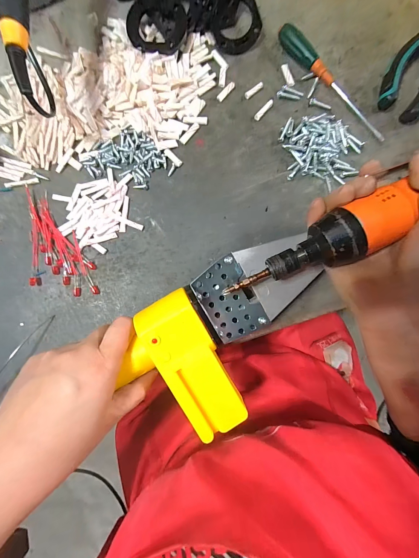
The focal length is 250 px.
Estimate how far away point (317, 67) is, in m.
0.247
